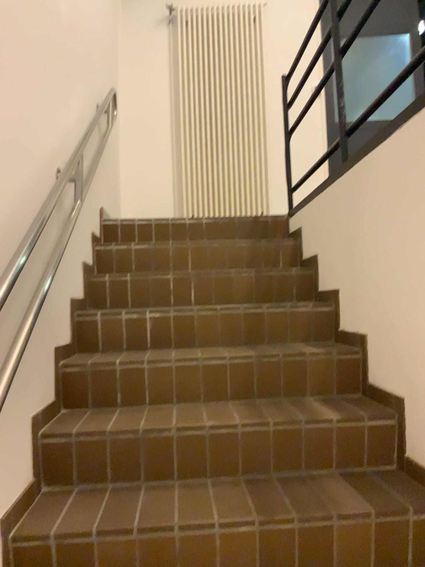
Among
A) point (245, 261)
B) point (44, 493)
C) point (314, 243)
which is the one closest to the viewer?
point (44, 493)

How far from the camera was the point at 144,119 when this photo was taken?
425 centimetres

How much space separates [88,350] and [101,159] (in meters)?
2.12

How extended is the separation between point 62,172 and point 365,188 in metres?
1.21

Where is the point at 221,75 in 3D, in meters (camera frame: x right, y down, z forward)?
(0.09, -1.80, 4.20)

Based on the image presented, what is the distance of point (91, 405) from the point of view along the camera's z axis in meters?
1.73

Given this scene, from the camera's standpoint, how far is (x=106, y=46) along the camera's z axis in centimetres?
349

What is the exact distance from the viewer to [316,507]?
133 centimetres

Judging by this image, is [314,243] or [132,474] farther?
[314,243]

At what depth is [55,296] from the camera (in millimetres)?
1833

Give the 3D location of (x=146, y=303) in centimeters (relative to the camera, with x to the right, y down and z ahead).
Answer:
(-31, 12, 226)

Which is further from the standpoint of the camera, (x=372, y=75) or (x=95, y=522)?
(x=372, y=75)

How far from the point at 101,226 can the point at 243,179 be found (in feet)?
5.01

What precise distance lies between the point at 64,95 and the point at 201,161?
2.20 meters

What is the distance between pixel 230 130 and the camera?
164 inches

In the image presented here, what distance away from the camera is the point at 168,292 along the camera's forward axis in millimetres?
2350

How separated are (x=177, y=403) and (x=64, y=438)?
0.43m

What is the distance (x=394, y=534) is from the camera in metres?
1.28

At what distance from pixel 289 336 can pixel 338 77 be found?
57.8 inches

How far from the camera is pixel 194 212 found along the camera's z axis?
162 inches

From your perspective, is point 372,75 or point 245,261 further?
point 372,75

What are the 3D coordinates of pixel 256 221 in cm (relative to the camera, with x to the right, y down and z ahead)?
(30, -37, 313)

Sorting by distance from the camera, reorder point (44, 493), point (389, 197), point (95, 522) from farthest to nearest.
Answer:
point (389, 197) → point (44, 493) → point (95, 522)
